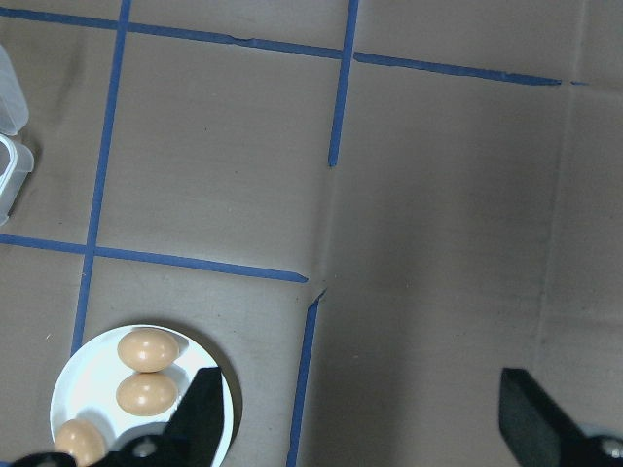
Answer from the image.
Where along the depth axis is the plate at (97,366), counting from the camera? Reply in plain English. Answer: The depth is 460 millimeters.
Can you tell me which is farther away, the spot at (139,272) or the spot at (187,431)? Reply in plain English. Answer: The spot at (139,272) is further away.
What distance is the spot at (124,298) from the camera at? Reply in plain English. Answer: Its depth is about 468 millimeters.
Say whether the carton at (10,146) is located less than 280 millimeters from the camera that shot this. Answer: no
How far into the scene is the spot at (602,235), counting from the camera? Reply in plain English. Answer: Its depth is about 461 millimeters.
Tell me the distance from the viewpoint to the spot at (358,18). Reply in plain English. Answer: About 470 millimeters from the camera.
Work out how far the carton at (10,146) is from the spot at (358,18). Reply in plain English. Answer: Approximately 372 millimeters.
